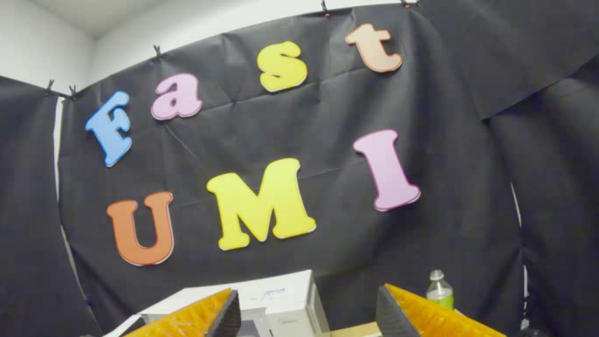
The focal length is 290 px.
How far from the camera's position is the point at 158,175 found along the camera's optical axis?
3.118 ft

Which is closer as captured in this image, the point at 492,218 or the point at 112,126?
the point at 492,218

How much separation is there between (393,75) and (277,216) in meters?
0.711

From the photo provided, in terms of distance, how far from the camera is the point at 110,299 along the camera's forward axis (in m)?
0.781

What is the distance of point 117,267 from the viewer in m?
0.840

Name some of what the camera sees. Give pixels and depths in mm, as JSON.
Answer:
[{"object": "microwave", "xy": [294, 314], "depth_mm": 447}]

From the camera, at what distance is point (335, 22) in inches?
40.27

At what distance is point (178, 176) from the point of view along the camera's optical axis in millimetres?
949

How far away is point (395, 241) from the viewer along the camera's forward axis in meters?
0.834

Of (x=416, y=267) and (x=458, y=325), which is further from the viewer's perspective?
(x=416, y=267)

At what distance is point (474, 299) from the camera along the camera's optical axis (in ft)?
2.401

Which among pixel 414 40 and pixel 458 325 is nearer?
pixel 458 325

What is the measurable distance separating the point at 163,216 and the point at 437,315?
99.5 centimetres

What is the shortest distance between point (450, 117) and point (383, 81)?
28.5 cm

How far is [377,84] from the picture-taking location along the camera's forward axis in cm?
94.8

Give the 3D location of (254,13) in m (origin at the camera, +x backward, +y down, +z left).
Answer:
(-1.249, -0.933, 0.234)

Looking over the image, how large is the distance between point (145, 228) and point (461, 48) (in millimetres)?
1404

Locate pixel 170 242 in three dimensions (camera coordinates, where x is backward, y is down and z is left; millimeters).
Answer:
(-891, 295, 461)
